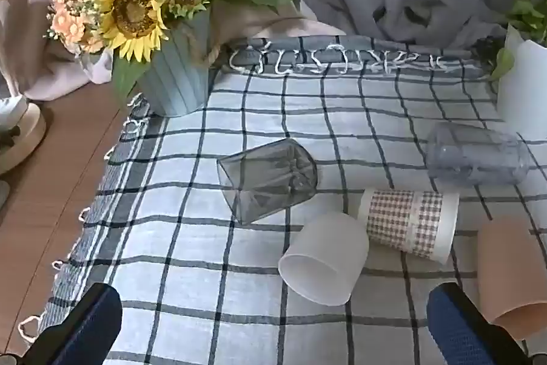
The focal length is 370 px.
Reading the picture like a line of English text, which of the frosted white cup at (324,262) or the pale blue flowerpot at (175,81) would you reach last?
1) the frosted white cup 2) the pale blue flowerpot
1
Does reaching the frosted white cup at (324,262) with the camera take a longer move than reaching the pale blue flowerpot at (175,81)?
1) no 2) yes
1
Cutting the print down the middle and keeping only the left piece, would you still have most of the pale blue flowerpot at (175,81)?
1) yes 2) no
1
